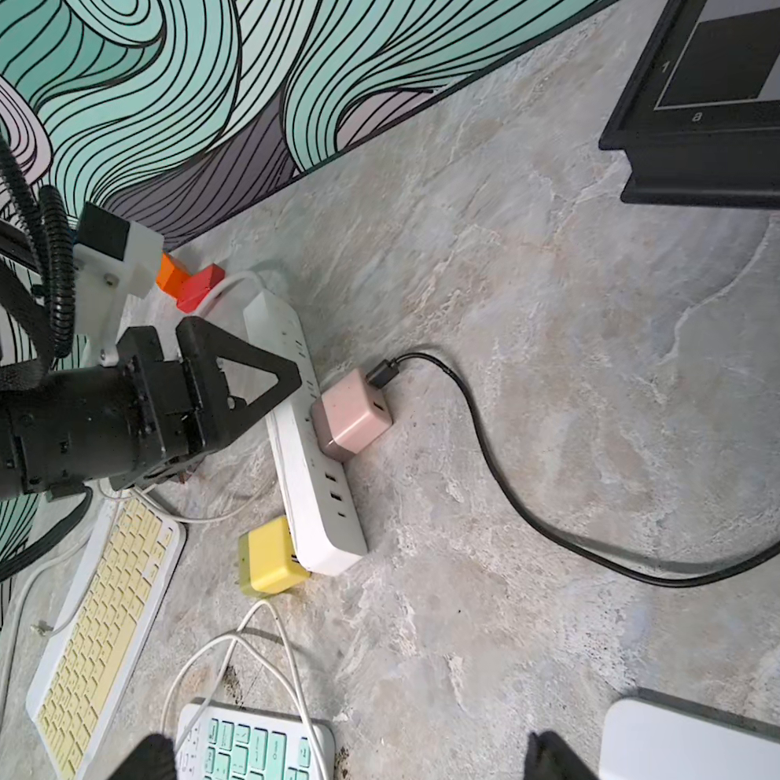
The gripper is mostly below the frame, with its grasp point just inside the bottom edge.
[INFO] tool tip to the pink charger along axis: 9.9 in
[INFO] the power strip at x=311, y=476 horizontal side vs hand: Left
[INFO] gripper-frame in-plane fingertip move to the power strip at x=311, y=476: 0.7 in left; 2.6 in down
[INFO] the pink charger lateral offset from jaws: 0.3 in right
